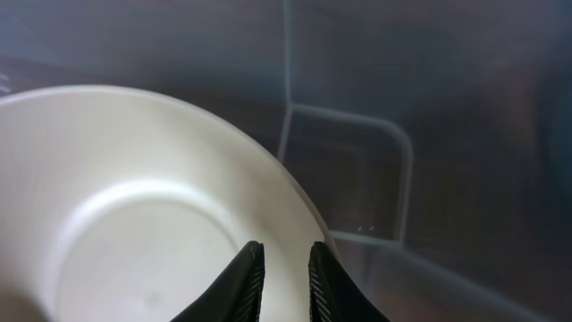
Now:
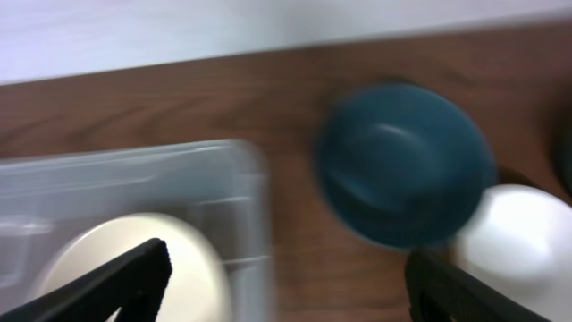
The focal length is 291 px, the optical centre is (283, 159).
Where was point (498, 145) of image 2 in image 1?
out of view
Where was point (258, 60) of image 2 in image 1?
out of view
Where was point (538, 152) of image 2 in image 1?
out of view
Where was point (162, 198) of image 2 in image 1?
[219, 77]
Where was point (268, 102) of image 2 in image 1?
out of view
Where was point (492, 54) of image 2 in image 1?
out of view
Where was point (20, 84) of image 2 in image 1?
out of view
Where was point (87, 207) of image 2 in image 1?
[65, 55]
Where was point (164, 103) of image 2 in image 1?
out of view
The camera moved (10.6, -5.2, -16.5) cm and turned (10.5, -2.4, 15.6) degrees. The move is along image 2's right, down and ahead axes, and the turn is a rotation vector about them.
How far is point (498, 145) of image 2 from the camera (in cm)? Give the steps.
Match in image 1: out of view, so can't triangulate
Depth by eye ≈ 34.2 cm
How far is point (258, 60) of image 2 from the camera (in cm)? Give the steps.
Match in image 1: out of view, so can't triangulate
Depth by eye ≈ 40.5 cm
